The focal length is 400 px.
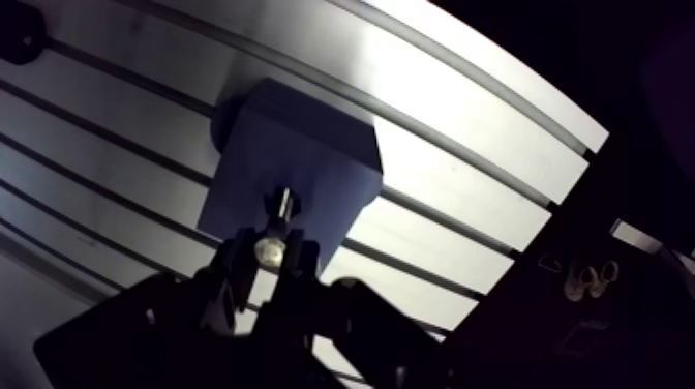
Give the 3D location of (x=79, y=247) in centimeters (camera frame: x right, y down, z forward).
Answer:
(-24.2, 3.9, 30.3)

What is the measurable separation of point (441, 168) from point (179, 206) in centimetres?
19.1

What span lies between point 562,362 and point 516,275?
85.0cm

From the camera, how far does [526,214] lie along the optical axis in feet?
0.916

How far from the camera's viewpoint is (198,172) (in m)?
0.272

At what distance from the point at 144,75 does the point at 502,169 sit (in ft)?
0.844

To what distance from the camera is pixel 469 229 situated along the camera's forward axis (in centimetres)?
29.6

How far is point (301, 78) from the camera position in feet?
0.770

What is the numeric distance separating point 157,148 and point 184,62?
66 mm

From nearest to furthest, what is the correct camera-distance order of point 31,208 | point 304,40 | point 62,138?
point 304,40 < point 62,138 < point 31,208

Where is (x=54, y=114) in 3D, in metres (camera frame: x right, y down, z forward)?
(-0.225, -0.071, 0.243)

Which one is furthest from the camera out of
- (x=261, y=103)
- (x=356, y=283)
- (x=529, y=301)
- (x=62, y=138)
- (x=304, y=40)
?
(x=529, y=301)

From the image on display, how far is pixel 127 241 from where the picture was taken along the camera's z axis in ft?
0.977

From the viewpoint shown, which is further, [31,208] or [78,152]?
[31,208]

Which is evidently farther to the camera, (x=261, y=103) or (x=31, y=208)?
(x=31, y=208)

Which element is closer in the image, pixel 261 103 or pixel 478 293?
pixel 261 103

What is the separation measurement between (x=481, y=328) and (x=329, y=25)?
1.751 meters

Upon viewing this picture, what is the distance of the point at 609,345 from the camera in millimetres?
1777

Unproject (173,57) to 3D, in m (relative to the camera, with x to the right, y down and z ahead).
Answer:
(-0.109, -0.095, 0.225)

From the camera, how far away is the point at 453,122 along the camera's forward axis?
0.806 feet

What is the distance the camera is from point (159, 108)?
0.795ft

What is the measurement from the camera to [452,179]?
0.266 m

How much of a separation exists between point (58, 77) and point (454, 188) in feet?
0.995
